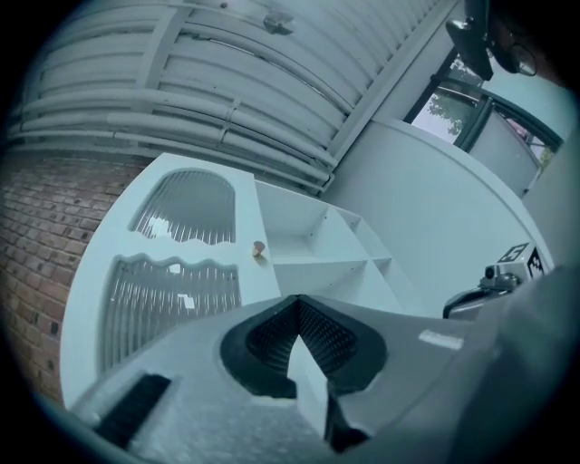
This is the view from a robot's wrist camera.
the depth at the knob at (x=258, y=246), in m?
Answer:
approximately 0.227 meters
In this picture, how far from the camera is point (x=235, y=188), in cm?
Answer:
approximately 33.1 centimeters
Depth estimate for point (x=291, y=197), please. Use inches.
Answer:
approximately 21.9 inches
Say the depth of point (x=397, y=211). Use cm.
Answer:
approximately 89.1 centimeters
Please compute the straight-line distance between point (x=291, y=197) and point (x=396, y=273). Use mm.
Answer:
approximately 656 millimeters
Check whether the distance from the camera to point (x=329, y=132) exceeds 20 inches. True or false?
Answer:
true
